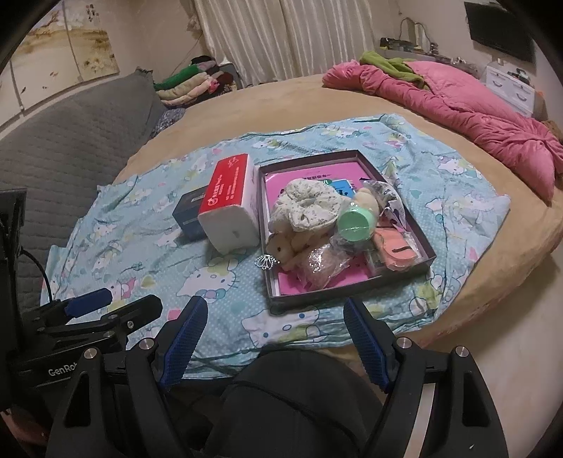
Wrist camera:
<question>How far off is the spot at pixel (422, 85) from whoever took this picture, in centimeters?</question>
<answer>64.7</answer>
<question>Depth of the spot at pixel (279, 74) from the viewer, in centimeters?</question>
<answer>221.5</answer>
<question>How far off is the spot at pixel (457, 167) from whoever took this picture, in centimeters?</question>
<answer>36.1</answer>
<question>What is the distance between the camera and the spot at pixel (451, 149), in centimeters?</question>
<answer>39.6</answer>
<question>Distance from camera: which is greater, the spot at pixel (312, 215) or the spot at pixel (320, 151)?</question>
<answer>spot at pixel (320, 151)</answer>
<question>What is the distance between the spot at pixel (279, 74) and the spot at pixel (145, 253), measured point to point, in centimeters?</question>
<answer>286.0</answer>
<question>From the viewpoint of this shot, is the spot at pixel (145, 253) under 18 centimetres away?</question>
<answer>no</answer>
